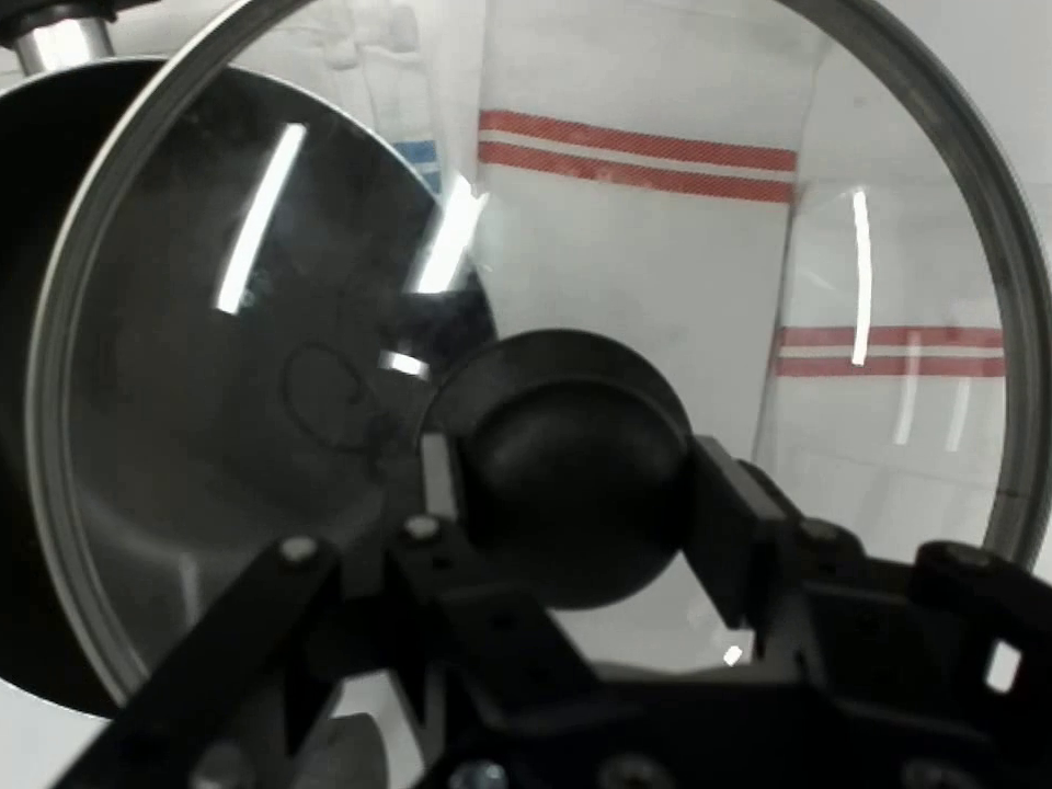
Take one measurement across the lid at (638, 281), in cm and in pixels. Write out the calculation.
Actual span ≈ 24.5 cm
Endpoints: (30, 372), (1030, 223)
Apparent span = √((1030 − 30)² + (372 − 223)²) = 1011 px
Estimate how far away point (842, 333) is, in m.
0.39
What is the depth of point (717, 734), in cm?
8.8
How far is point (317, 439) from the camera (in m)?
0.22
